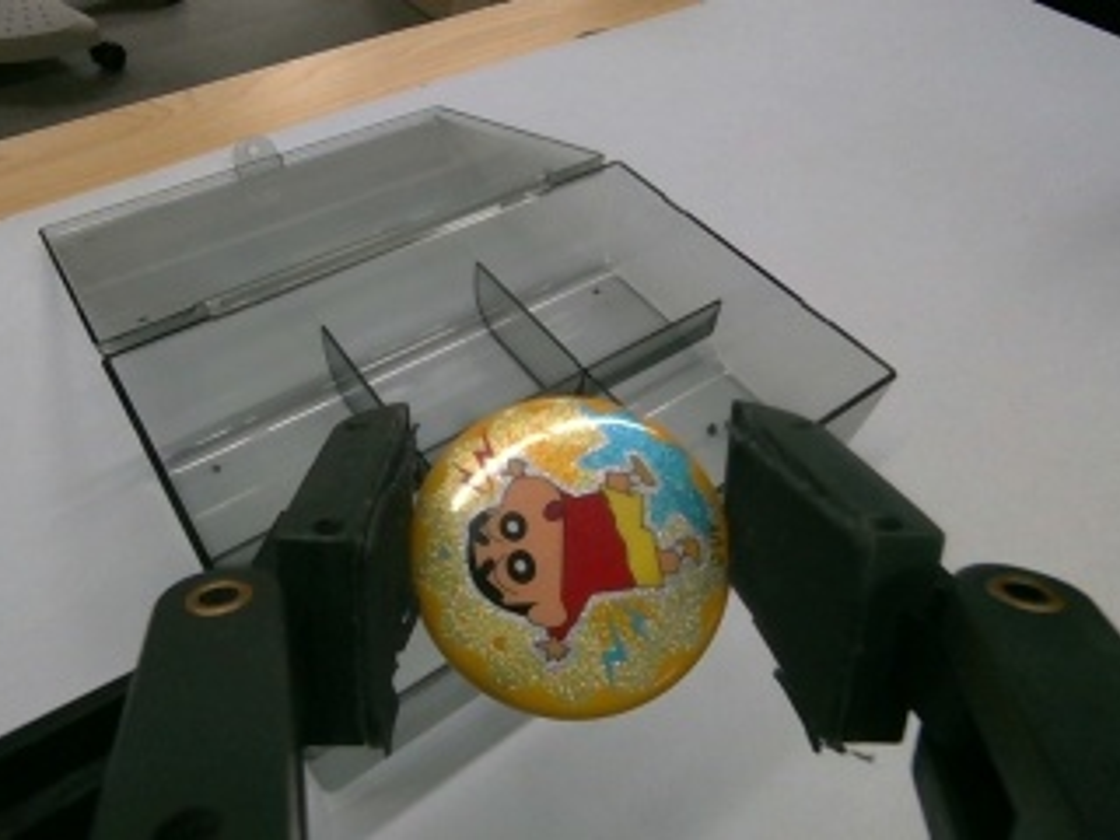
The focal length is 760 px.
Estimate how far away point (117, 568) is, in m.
0.21
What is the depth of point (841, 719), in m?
0.07
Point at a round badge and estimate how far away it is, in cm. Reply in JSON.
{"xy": [568, 530], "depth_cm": 8.6}
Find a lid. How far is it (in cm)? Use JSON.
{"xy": [208, 246], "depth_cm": 29.5}
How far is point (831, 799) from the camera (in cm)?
18.4
